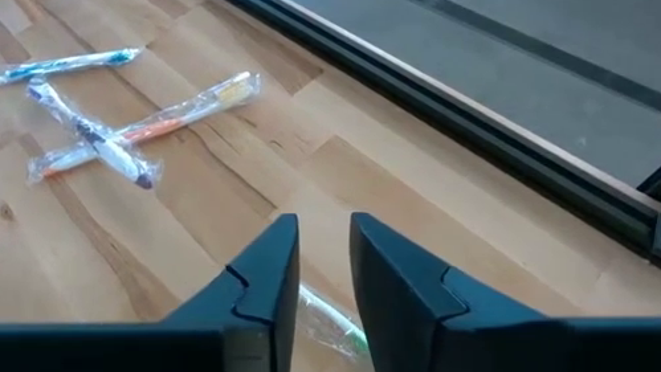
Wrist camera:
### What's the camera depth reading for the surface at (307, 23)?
383 millimetres, roughly.

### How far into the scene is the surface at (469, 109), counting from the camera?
Depth: 320 millimetres.

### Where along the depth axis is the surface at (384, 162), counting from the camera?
The camera is 318 millimetres from the surface at (384, 162).

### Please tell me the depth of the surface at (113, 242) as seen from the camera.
About 294 millimetres from the camera.

